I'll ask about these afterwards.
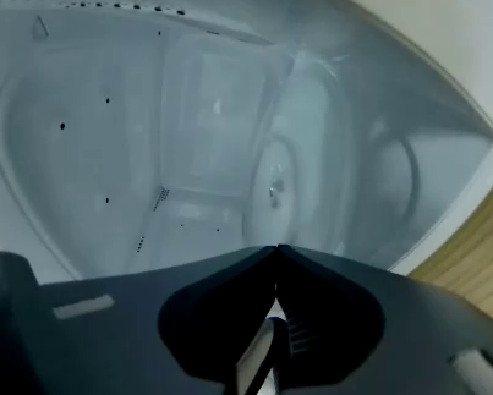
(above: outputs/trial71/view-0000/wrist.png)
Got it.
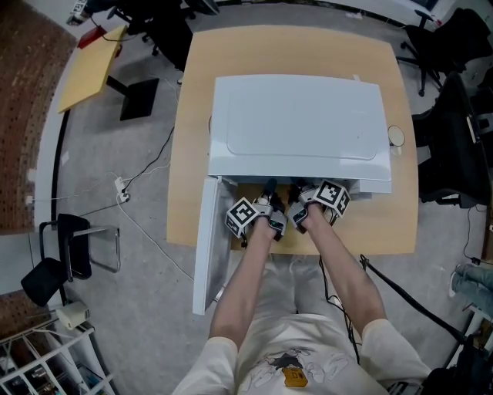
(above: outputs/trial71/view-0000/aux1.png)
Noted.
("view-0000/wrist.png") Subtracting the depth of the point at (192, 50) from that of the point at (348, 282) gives -13 centimetres.
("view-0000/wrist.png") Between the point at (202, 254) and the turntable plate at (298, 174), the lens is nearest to the turntable plate at (298, 174).
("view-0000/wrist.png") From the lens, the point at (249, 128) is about 28 centimetres away.
